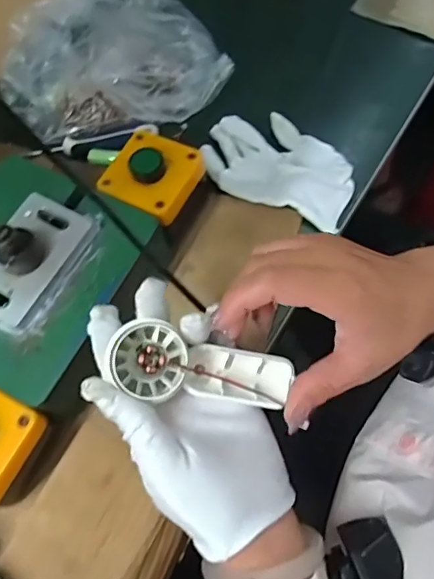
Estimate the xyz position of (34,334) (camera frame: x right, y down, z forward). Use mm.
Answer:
(-130, 32, 368)

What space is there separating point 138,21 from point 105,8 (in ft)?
0.137

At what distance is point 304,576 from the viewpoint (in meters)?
0.280

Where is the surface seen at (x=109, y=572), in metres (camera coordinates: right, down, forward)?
(-0.074, 0.194, 0.363)

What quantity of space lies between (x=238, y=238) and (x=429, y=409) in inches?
7.83

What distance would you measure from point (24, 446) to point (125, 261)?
142 mm

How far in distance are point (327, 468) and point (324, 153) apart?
0.311m

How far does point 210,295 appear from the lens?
0.432 m

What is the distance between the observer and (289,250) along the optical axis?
0.292 metres

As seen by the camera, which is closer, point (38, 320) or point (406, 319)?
point (406, 319)

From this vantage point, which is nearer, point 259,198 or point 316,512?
point 259,198

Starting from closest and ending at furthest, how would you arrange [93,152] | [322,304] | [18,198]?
[322,304]
[18,198]
[93,152]

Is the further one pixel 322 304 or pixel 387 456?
pixel 387 456

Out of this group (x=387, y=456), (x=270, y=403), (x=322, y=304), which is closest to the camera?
(x=322, y=304)

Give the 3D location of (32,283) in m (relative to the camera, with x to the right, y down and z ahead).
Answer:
(-0.132, -0.005, 0.370)

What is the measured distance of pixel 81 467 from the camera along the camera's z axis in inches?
15.31

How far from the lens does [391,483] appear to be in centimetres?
32.2

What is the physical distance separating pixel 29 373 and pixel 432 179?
3.359ft

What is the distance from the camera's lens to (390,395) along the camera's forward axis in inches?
15.29

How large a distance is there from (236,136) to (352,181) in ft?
0.385

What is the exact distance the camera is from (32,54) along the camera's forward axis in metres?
0.523

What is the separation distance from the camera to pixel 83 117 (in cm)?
49.2

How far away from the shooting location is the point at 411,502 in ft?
1.003
